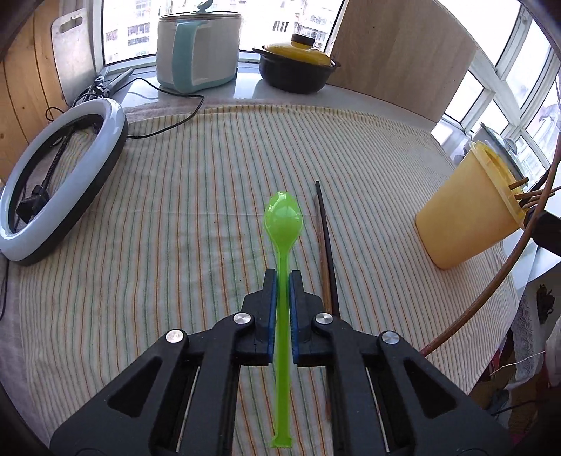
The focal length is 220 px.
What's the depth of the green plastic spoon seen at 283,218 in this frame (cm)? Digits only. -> 13.3
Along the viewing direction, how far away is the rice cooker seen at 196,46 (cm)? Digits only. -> 22.8
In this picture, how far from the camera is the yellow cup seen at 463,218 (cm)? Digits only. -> 17.4
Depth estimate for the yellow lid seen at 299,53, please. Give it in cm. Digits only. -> 32.1
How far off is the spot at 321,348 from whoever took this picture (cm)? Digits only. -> 6.7
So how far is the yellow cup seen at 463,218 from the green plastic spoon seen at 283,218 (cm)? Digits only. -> 20.2
